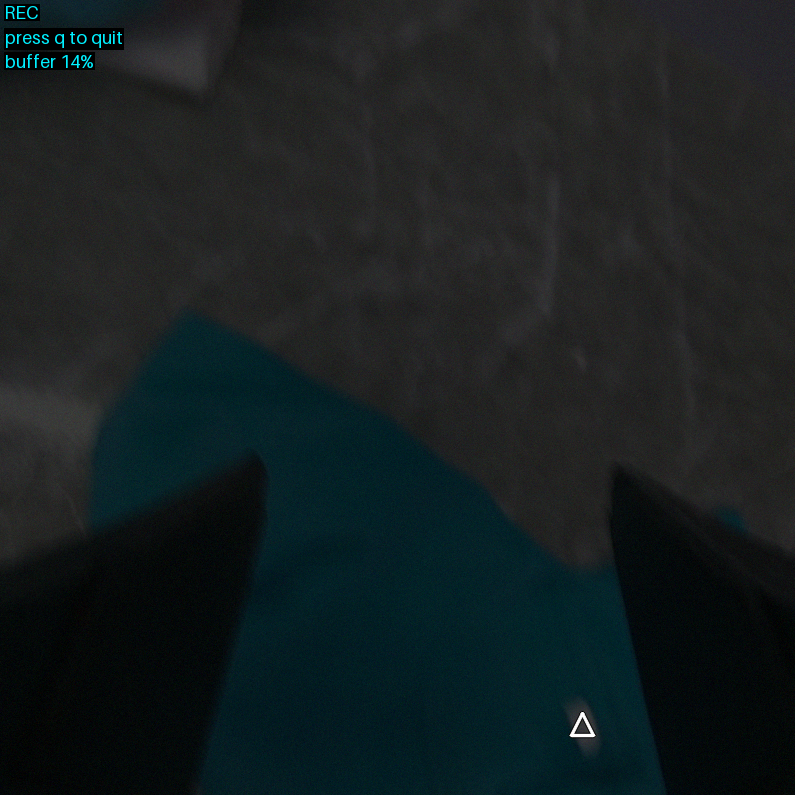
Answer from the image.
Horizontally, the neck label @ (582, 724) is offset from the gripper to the right.
